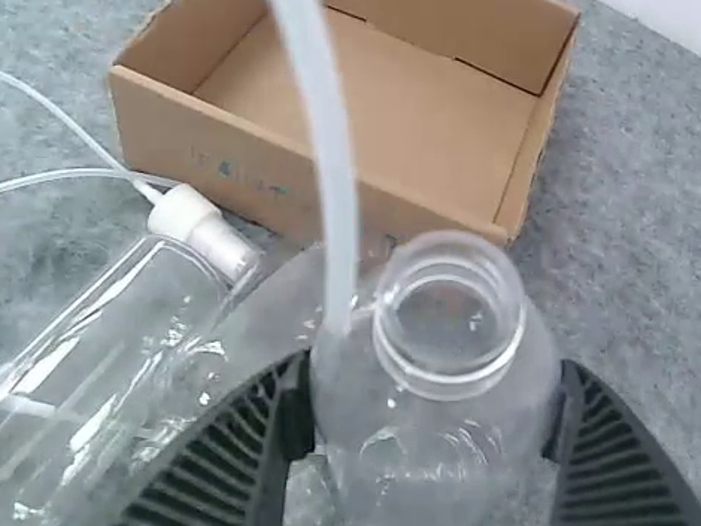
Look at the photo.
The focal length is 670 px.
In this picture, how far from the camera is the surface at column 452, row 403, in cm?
11.6
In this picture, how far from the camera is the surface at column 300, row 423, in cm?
12.2
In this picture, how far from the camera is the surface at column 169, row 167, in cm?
26.2
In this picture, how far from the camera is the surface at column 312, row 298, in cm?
24.5
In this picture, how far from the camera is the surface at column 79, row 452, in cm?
21.7
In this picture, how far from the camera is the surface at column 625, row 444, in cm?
9.8
